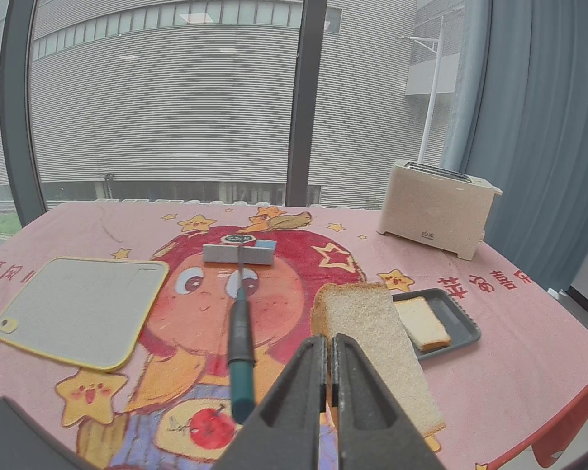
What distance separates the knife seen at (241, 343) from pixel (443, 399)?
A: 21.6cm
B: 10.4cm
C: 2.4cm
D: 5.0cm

A

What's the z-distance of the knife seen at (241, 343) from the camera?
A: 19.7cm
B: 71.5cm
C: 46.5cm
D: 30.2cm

A

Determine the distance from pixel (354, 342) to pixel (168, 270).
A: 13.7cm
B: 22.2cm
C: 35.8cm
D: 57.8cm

C

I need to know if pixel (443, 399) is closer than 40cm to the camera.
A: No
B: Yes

B

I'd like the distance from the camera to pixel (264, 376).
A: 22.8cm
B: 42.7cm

A

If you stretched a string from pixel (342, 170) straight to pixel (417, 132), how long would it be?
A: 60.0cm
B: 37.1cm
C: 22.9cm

B

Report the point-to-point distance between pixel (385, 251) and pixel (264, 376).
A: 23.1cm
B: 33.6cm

B

